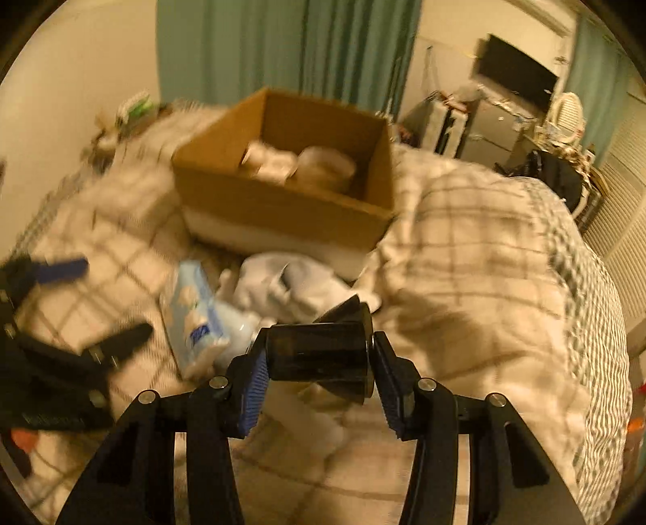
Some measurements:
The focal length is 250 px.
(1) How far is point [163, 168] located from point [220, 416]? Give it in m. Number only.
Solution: 0.337
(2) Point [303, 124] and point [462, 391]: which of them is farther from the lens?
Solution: point [303, 124]
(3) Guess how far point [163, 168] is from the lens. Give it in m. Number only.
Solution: 0.277
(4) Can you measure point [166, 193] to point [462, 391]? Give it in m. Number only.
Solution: 0.340
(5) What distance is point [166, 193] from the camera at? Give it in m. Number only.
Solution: 0.247
